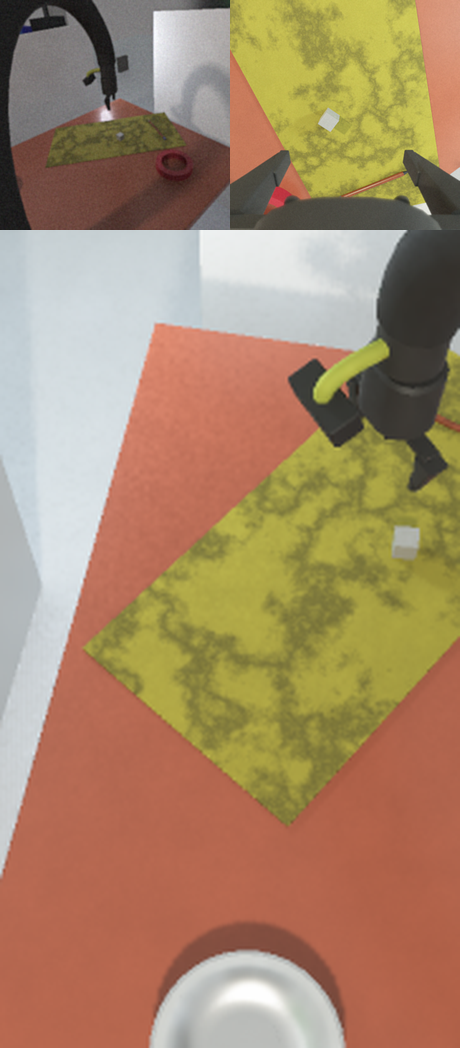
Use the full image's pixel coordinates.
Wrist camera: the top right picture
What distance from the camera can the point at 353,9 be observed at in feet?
0.61

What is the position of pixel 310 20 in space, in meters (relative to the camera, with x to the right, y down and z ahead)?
(-0.042, -0.115, 0.191)

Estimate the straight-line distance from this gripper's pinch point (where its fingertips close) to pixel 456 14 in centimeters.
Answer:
21.7

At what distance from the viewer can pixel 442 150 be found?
0.843 ft

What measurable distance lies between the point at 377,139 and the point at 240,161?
23.8cm

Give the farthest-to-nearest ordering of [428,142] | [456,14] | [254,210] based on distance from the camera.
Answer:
[428,142] > [456,14] > [254,210]

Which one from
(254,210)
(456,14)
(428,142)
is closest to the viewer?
(254,210)

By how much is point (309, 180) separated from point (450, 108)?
25.8 centimetres

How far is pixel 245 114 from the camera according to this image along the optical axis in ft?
0.79

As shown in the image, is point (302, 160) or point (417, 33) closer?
point (417, 33)

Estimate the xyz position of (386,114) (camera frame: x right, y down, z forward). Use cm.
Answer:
(6.1, -0.2, 23.3)

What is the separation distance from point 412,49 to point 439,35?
0.121ft

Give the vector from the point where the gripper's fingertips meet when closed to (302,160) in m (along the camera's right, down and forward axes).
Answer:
(-0.073, 0.050, 0.163)

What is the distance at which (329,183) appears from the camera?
0.927ft

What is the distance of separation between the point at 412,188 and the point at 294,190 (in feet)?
0.71

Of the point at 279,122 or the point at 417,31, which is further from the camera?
the point at 279,122

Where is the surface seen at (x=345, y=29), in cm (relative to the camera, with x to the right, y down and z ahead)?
(0.1, -10.6, 19.4)

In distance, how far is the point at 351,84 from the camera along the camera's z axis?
8.58 inches

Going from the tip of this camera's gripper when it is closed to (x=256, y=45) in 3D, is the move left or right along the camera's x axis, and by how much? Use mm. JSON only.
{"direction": "left", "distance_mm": 115}

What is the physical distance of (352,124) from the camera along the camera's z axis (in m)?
0.24

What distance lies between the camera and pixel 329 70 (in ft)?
0.69

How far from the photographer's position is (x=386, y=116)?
234 millimetres

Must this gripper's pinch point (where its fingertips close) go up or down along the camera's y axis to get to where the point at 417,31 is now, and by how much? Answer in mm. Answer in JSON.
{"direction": "up", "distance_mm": 130}

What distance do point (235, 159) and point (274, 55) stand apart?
194mm

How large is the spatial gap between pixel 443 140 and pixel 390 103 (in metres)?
0.11

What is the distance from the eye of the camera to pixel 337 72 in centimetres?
21.3
